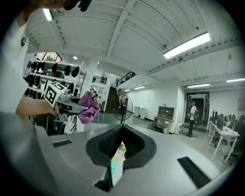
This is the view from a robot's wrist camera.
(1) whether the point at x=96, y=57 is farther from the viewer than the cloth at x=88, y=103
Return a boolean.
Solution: True
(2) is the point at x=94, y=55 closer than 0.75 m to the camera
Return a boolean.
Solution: False
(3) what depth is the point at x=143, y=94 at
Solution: 4.60 m
